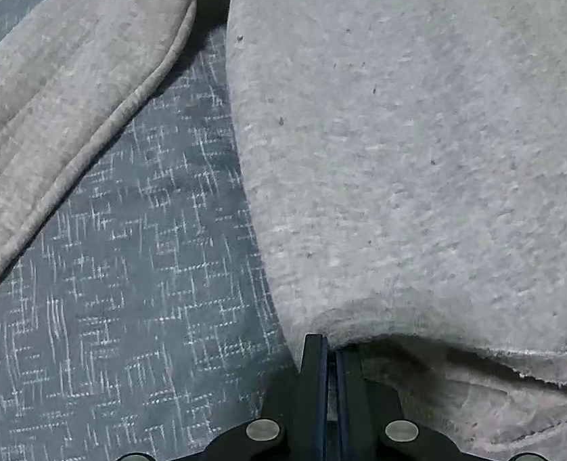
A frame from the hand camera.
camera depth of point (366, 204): 21 centimetres.
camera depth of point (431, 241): 20 centimetres.
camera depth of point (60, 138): 22 centimetres.
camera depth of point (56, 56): 24 centimetres.
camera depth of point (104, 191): 22 centimetres.
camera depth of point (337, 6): 28 centimetres.
